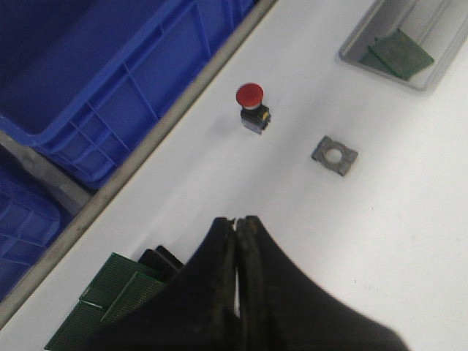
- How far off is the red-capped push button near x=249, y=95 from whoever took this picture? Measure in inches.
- 19.2 inches
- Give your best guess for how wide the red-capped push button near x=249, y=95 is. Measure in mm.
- 36 millimeters
